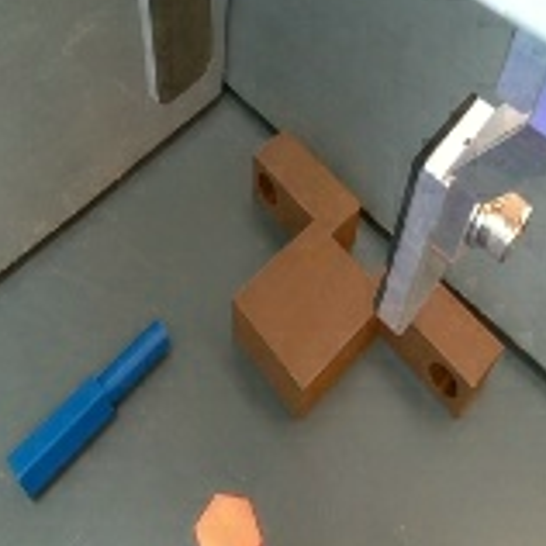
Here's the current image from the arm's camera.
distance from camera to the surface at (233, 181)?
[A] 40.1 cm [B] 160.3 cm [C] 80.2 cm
A
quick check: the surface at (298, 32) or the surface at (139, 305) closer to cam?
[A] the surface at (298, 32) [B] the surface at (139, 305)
B
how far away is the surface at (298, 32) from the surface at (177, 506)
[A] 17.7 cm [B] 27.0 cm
B
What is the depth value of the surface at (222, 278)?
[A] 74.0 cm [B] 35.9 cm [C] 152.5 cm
B
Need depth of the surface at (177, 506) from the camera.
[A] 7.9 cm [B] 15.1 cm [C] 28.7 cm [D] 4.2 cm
C
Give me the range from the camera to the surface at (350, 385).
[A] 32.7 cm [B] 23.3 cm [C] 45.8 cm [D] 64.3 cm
A
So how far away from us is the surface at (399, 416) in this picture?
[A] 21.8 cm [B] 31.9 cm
B
